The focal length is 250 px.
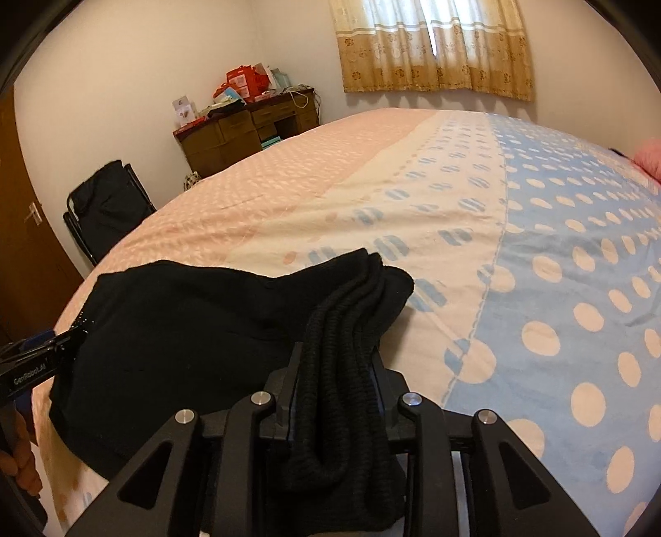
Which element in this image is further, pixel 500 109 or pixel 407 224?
pixel 500 109

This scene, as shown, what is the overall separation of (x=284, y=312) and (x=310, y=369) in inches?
2.59

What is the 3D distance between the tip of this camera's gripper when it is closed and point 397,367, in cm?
3.5

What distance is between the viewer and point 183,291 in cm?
15.5

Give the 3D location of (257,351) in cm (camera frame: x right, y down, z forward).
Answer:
(-4.3, 3.8, 13.7)

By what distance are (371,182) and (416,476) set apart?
31.8cm

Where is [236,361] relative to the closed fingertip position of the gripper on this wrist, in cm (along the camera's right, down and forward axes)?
(-5.5, 0.7, 0.4)

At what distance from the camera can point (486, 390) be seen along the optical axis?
107 millimetres

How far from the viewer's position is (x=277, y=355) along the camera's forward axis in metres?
0.135

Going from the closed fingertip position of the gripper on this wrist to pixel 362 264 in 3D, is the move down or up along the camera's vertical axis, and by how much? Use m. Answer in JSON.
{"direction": "up", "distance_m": 0.048}

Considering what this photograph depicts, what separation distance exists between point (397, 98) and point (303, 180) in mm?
1937

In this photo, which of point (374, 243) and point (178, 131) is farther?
point (178, 131)

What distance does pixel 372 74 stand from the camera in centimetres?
149.4

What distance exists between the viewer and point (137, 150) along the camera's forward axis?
1.247 meters

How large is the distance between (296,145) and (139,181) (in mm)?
1594

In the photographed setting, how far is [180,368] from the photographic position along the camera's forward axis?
12.8cm

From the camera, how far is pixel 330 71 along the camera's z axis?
165.6 centimetres

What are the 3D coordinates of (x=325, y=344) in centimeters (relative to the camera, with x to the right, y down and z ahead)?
(-0.3, 2.4, 10.1)

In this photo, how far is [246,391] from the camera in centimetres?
12.1

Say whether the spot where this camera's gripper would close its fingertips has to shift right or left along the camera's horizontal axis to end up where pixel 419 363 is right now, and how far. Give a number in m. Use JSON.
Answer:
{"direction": "right", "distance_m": 0.046}

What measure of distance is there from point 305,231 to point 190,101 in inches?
76.67

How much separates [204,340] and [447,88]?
82.80 inches

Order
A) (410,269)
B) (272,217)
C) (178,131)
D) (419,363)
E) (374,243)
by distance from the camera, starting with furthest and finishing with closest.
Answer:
(178,131) > (272,217) > (374,243) > (410,269) > (419,363)

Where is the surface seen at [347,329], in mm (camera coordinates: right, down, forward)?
(6, 19, 108)

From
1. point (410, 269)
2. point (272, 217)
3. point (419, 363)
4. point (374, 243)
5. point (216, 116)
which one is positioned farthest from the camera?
point (216, 116)

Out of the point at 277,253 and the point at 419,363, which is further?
the point at 277,253

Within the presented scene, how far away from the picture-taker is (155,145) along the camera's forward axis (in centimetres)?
135.6
